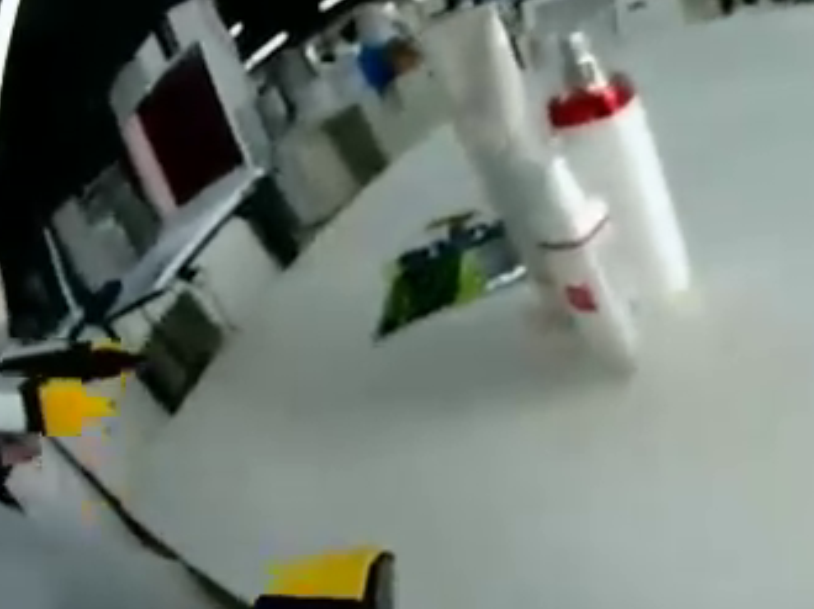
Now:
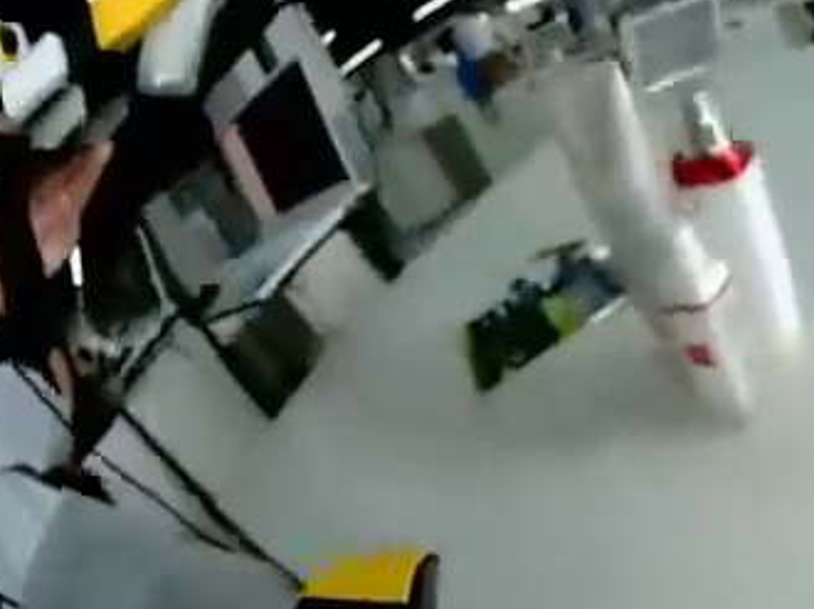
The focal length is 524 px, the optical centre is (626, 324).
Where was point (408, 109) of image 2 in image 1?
[311, 102]
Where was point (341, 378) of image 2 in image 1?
[240, 361]
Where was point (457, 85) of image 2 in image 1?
[359, 73]
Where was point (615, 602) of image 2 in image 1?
[510, 566]
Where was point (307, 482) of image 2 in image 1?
[207, 472]
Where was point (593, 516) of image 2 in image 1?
[483, 478]
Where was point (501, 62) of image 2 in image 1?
[404, 50]
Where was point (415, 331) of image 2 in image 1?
[310, 311]
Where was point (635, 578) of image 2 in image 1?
[528, 539]
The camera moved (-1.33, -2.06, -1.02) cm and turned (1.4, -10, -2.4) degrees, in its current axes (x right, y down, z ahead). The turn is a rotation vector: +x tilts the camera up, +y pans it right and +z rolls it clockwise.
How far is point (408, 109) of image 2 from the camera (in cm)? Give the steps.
Same point in image 1: (311, 102)
Lens distortion: too large to triangulate
Depth ≈ 320.0 cm
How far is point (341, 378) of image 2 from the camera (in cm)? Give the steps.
Same point in image 1: (240, 361)
Lens distortion: too large to triangulate
Depth ≈ 52.7 cm
